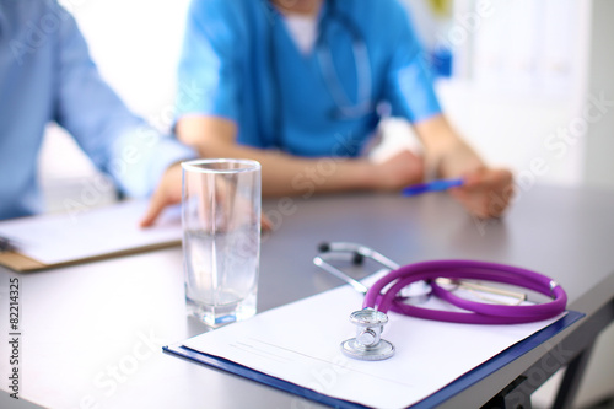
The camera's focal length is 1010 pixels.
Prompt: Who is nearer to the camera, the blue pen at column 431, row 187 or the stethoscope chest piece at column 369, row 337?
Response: the stethoscope chest piece

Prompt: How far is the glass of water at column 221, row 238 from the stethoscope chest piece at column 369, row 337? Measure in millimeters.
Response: 172 millimeters

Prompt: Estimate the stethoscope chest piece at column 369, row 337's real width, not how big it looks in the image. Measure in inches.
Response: 1.6 inches

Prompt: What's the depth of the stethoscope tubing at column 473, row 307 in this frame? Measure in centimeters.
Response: 87.5 centimeters

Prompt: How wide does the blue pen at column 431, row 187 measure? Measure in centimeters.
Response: 1.2 centimeters

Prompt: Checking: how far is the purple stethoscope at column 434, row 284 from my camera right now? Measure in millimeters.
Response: 931 millimeters

